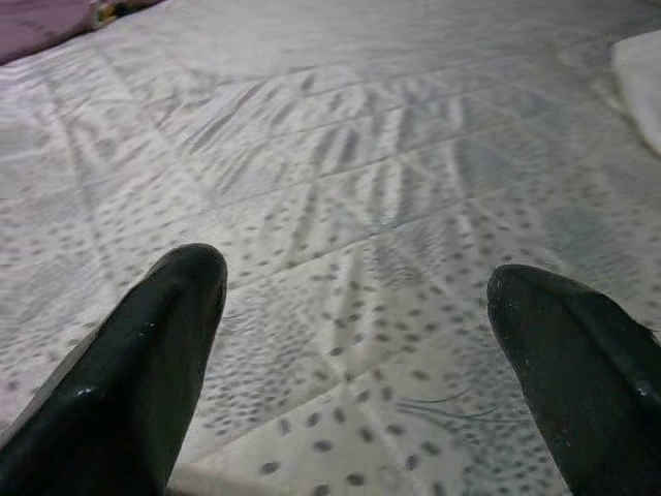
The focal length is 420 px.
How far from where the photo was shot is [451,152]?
448 mm

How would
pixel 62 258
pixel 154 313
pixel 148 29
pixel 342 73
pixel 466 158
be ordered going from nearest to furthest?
pixel 154 313
pixel 62 258
pixel 466 158
pixel 342 73
pixel 148 29

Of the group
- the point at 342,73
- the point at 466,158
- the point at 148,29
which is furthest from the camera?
the point at 148,29

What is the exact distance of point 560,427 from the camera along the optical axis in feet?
0.243

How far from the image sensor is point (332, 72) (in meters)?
0.636

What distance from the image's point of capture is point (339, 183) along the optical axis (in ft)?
1.314

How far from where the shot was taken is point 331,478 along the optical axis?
201 millimetres

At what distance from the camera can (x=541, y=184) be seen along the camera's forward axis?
15.75 inches

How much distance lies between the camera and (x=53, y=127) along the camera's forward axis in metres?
0.504

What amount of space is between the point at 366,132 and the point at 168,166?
0.218m

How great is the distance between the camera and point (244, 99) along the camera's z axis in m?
0.559

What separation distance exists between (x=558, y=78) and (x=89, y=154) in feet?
2.117

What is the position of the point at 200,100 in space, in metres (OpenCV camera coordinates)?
(-0.176, -0.195, 0.558)

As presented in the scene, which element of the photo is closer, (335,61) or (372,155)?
(372,155)

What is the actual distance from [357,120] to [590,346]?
475mm

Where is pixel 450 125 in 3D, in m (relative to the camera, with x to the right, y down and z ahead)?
(0.139, -0.144, 0.497)

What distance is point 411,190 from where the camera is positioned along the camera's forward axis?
391mm

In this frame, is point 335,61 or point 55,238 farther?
point 335,61

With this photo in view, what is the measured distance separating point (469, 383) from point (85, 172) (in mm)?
406

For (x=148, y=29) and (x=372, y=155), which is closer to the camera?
(x=372, y=155)

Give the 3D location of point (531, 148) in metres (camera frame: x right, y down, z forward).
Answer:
(0.216, -0.108, 0.458)

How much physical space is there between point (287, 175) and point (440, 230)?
159 millimetres

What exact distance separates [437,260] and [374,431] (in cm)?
14.2
